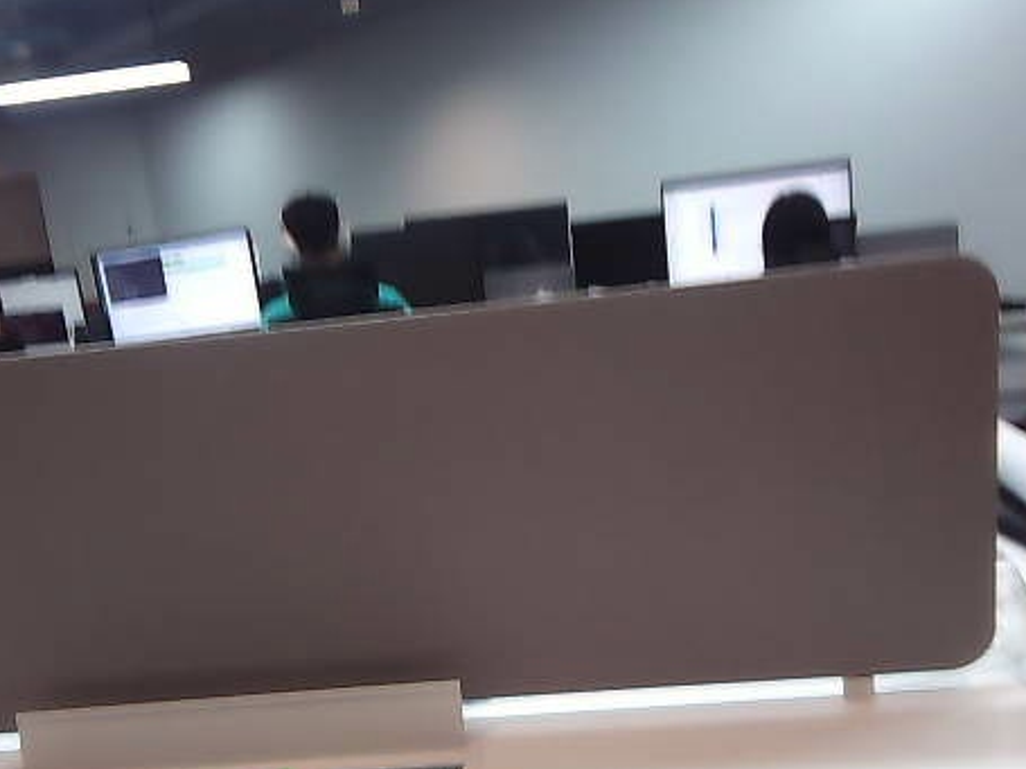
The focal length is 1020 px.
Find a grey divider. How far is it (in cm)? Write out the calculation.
Pixel: (724, 481)
Endpoints: (352, 326), (376, 681)
Size in the image = √((376 − 352)² + (681 − 326)²) = 356 px
Actual size ≈ 29.2 cm
Depth = focal length × actual size / size in the image = 1020 × 29.2 / 356 = 83.7 cm
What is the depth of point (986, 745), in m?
0.736
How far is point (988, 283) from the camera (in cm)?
72.8
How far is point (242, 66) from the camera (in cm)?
488.3
